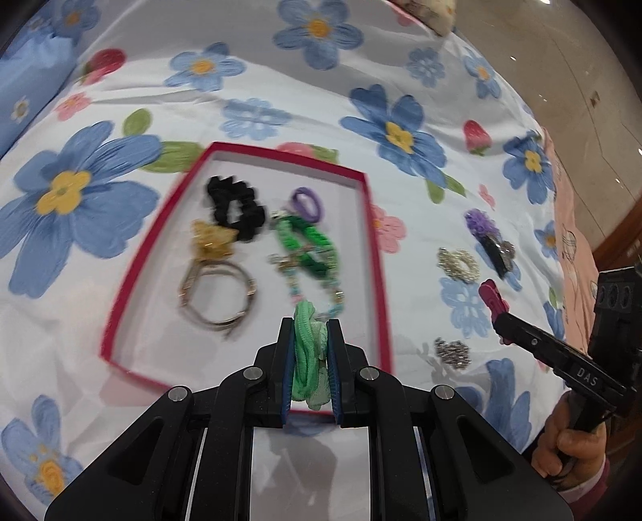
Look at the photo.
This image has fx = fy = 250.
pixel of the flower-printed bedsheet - <281, 120>
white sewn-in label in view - false
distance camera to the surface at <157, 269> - 18.9 cm
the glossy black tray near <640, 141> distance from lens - not found
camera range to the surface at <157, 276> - 18.6 cm
